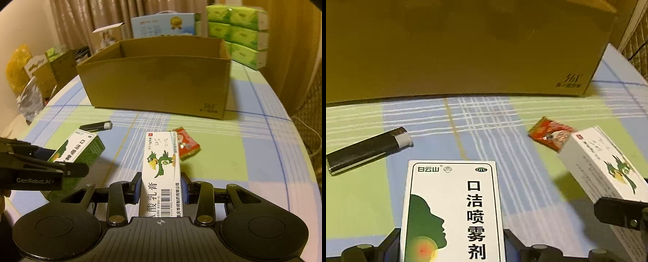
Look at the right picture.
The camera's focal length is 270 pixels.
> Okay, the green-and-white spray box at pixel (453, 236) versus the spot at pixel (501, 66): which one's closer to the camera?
Going with the green-and-white spray box at pixel (453, 236).
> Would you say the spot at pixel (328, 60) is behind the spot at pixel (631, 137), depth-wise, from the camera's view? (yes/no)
no
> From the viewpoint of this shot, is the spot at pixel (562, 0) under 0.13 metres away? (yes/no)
no
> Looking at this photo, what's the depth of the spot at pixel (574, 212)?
It's roughly 0.227 metres from the lens.
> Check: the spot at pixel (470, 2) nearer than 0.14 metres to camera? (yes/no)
no
